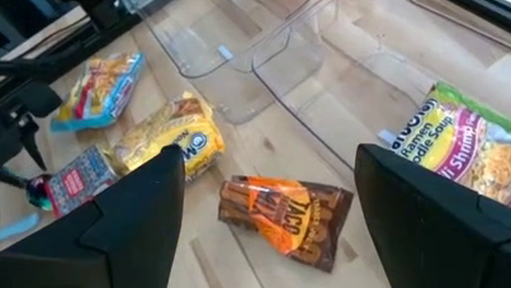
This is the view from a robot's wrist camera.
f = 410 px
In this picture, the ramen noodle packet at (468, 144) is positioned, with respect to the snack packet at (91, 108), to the right.
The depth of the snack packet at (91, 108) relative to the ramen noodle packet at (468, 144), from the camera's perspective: farther.
